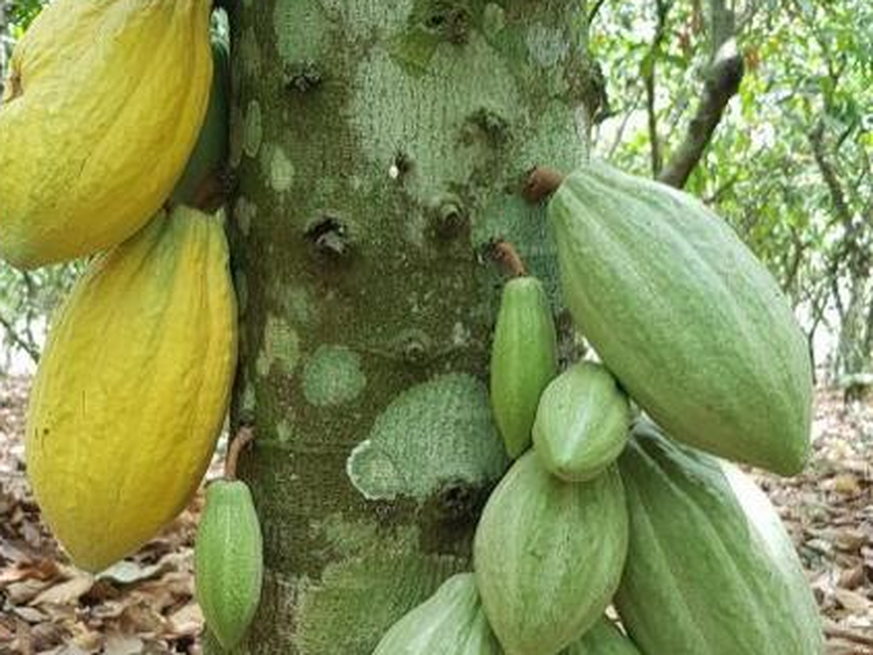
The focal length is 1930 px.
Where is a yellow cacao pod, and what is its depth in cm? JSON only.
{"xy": [135, 389], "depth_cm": 97.0}
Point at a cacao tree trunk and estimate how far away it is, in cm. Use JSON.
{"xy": [369, 321], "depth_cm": 97.4}
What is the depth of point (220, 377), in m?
0.994
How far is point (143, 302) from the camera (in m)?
0.977
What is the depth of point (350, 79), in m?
0.968
